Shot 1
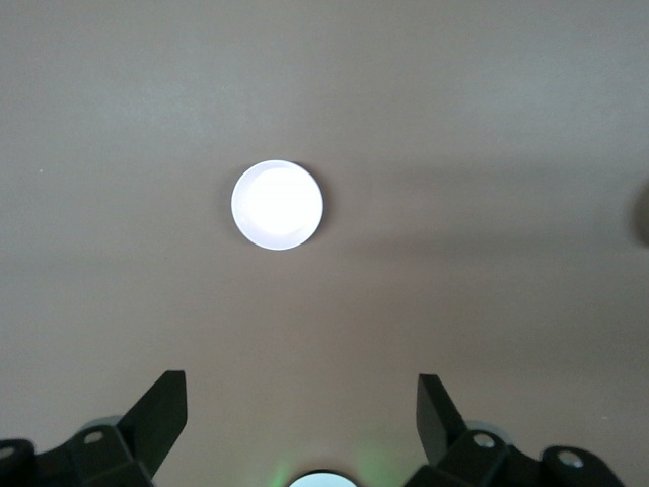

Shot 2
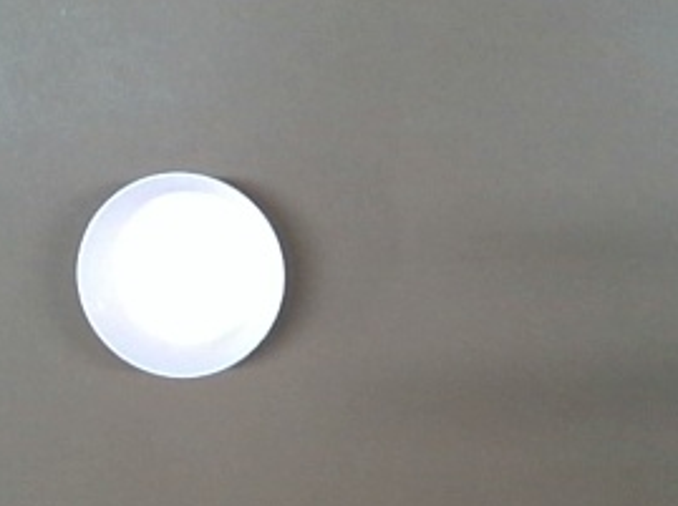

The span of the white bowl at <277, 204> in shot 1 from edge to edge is 12.7 centimeters.
